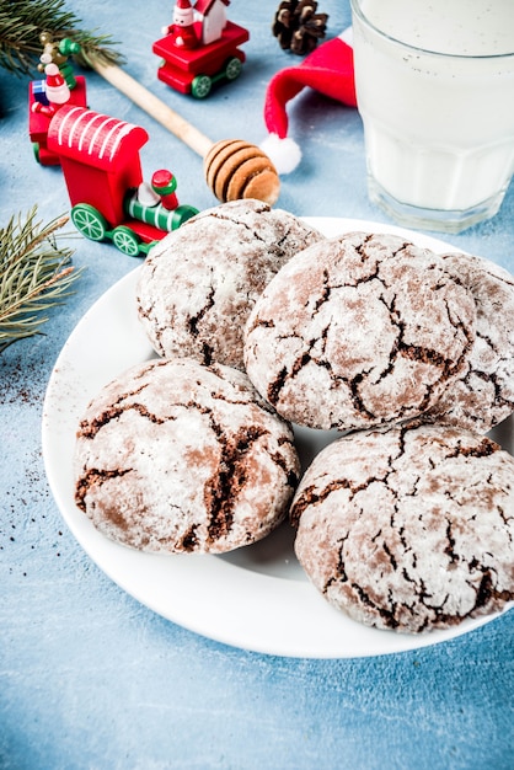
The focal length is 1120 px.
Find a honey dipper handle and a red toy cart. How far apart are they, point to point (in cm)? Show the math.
Honey dipper handle: pixel (155, 108), depth ~ 53.9 cm
Red toy cart: pixel (202, 62), depth ~ 54.7 cm
Offset across the image ~ 3.3 cm
Depth offset = 54.7 - 53.9 = 0.8 cm
Straight-line distance = sqrt(offset across the image**2 + depth offset**2) = sqrt(3.3**2 + 0.8**2) = 3.4 cm
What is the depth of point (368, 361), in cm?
36.7
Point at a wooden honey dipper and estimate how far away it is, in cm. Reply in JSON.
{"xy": [218, 158], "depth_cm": 48.9}
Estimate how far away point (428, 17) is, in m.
0.46
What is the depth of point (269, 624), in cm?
36.0
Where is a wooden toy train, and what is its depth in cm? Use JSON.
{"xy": [101, 169], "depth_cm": 47.0}
